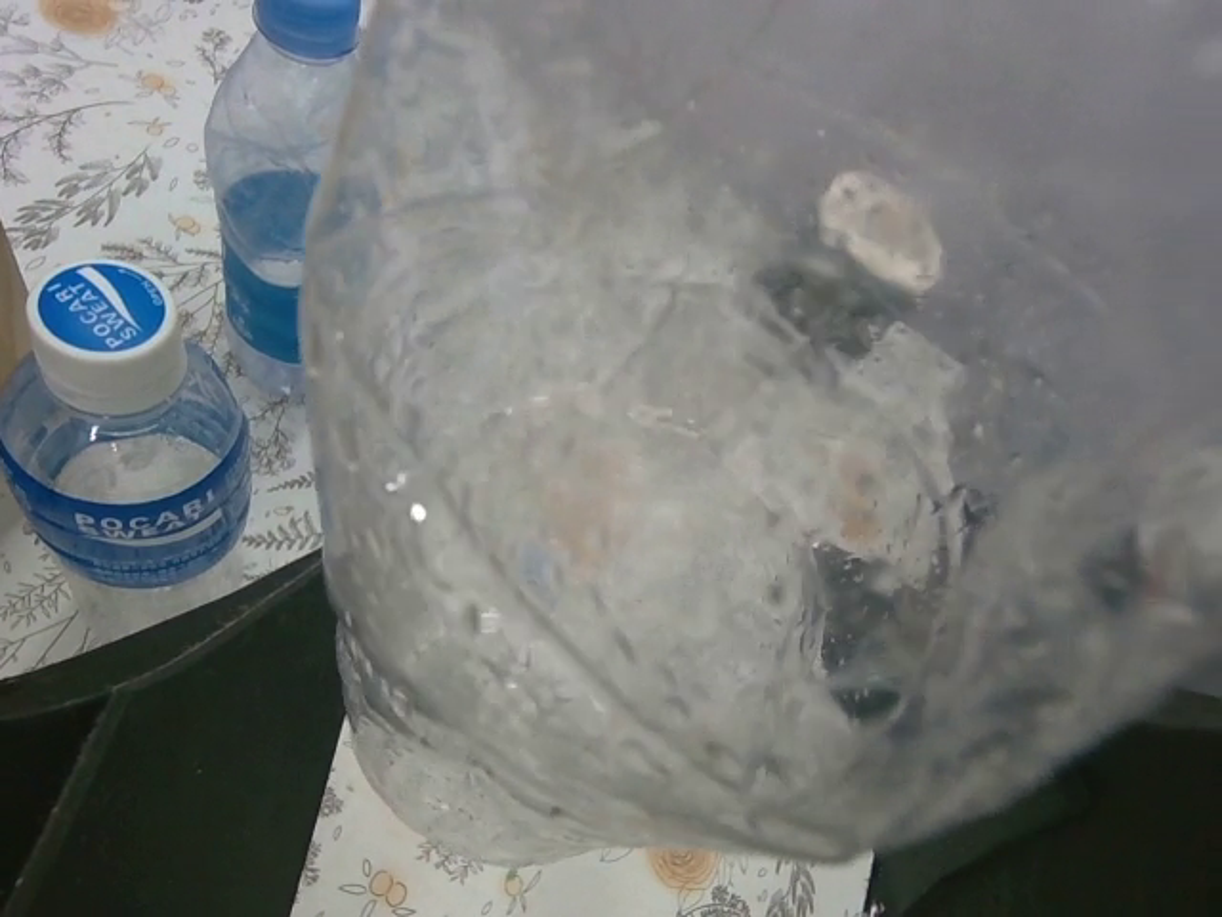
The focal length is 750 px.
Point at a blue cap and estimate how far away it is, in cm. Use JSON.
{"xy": [316, 29], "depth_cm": 23.6}
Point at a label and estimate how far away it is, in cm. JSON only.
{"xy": [104, 306], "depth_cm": 16.7}
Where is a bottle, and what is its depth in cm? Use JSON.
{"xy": [125, 430], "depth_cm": 18.4}
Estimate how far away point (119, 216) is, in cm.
41.4
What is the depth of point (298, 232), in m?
0.293
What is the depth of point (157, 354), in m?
0.171
